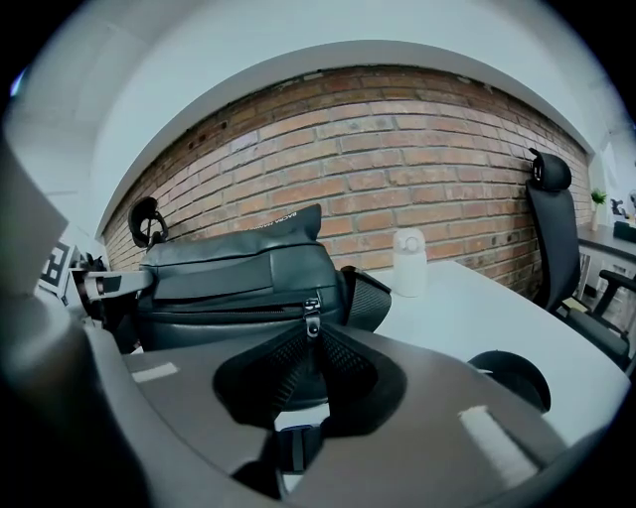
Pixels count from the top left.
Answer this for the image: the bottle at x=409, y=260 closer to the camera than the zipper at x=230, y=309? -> No.
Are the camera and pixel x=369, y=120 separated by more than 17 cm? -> Yes.
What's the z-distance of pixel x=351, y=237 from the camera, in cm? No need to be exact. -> 43 cm.
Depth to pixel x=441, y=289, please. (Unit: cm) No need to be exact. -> 28 cm.
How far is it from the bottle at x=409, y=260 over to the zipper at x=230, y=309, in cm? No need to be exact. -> 29 cm.
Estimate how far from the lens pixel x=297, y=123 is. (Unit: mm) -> 378 mm.
